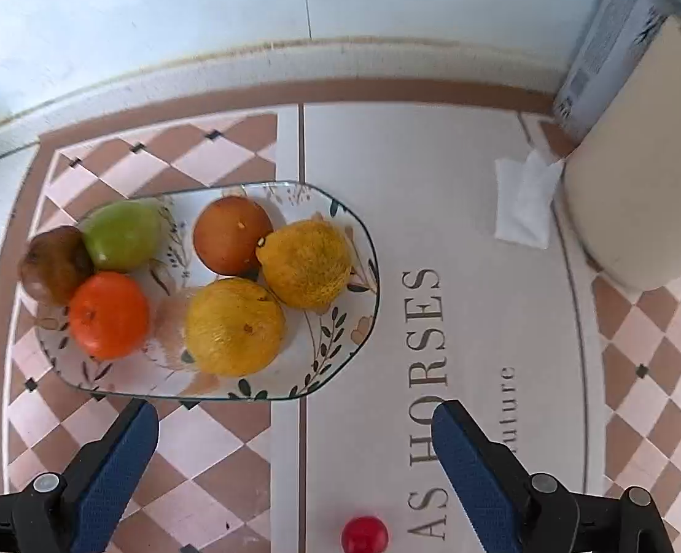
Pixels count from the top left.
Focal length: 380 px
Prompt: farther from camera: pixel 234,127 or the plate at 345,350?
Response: pixel 234,127

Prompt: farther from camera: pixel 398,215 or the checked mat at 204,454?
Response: pixel 398,215

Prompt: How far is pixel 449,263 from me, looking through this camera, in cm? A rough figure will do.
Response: 28 centimetres

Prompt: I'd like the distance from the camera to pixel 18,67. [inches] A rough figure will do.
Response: 10 inches

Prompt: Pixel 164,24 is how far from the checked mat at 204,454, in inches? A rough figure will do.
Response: 14 inches

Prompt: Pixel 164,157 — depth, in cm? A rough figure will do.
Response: 32 centimetres

